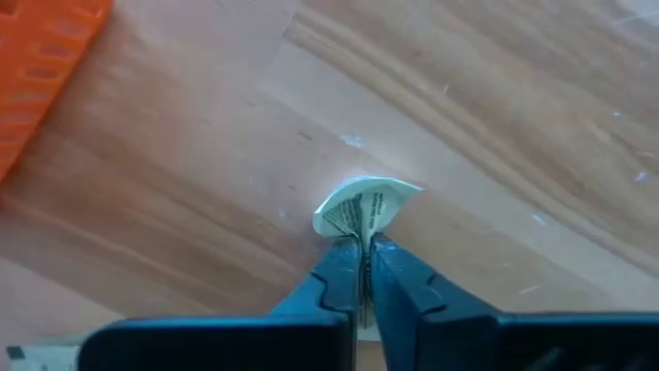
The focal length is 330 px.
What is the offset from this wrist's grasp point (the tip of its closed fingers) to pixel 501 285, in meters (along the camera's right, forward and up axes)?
(0.046, 0.003, -0.015)

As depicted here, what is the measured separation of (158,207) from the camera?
0.10 metres

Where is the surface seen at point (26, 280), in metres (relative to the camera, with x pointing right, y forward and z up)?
(-0.097, 0.104, -0.030)

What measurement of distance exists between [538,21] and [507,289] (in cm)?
8.5

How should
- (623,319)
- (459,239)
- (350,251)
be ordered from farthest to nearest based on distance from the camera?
(459,239) > (350,251) > (623,319)

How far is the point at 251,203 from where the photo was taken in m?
0.10

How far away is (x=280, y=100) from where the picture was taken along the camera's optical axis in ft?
0.33

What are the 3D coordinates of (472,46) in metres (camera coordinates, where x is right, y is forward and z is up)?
(0.042, 0.101, 0.042)

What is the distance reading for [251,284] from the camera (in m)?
0.11

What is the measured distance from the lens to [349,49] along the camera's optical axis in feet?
0.33

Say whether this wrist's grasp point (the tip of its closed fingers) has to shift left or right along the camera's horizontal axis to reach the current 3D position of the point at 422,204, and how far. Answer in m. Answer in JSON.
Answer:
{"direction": "right", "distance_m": 0.018}

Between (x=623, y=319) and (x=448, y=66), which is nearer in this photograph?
(x=623, y=319)

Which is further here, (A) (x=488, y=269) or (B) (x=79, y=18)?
(A) (x=488, y=269)

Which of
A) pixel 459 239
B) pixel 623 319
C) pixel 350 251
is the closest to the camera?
pixel 623 319

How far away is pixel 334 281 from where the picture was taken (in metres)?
0.07

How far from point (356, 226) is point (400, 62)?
0.168 ft

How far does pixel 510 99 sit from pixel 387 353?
8.3 cm

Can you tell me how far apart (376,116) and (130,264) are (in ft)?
0.29

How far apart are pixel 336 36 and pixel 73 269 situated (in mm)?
109

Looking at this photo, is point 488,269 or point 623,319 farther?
point 488,269

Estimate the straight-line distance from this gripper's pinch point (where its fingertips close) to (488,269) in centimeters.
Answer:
4.2

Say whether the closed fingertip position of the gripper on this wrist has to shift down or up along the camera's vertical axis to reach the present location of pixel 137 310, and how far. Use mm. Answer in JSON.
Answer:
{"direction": "down", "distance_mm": 21}

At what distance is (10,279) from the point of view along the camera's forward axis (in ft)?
0.34

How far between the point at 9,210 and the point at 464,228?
14.2 cm

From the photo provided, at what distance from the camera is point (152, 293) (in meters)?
0.11

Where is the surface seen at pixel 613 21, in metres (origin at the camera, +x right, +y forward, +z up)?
(0.085, 0.102, 0.051)

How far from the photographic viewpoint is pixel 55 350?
0.352 ft
